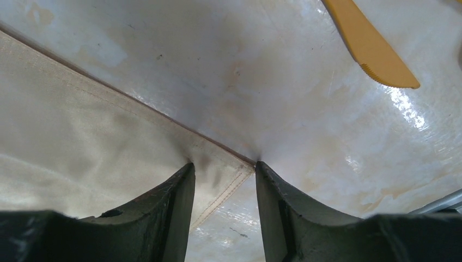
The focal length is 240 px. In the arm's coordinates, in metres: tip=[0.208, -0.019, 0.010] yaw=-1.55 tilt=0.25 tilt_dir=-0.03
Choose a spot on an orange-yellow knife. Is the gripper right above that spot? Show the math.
Orange-yellow knife: at (372, 53)
Spot straight below the gripper: (224, 164)
Gap right in the image ≈ 0.068 m
Gap up in the image ≈ 0.071 m
Image right, in the arm's axes = (cos(yaw), sin(yaw)) = (cos(-1.55), sin(-1.55)) = (0.021, -1.000)
Image up, in the arm's axes = (-sin(yaw), cos(yaw)) = (1.000, 0.021)
Move = gap right × image right + gap up × image up = 0.068 × (0.021, -1.000) + 0.071 × (1.000, 0.021) = (0.072, -0.067) m
Target = tip + move = (0.208, -0.019) + (0.072, -0.067) = (0.280, -0.086) m
Distance to move = √(0.072² + (-0.067)²) = 0.098 m
Lined up (within 0.02 m)? 0.098 ≥ 0.02, so no
